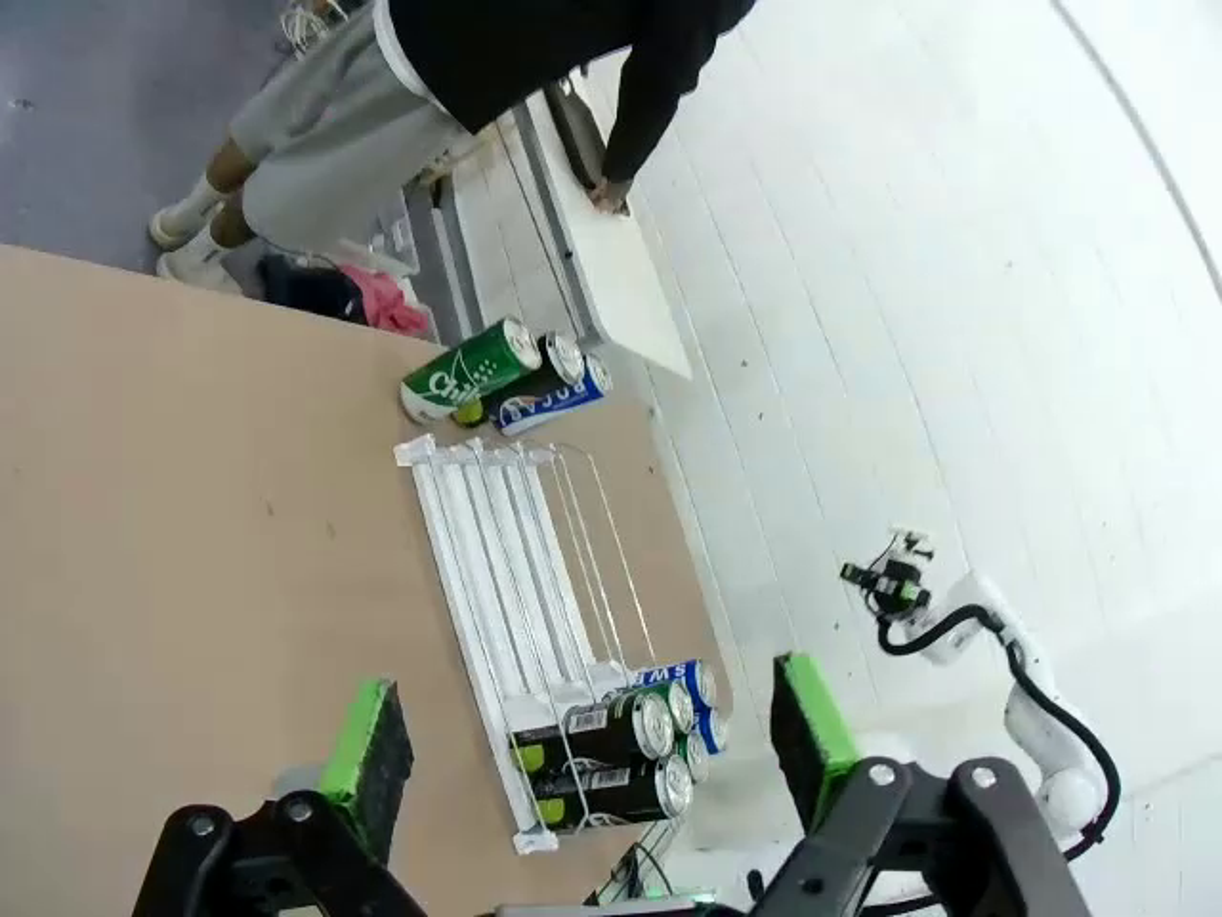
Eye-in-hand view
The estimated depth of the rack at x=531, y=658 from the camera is 65.8 cm.
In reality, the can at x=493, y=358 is 4.6 cm wide.
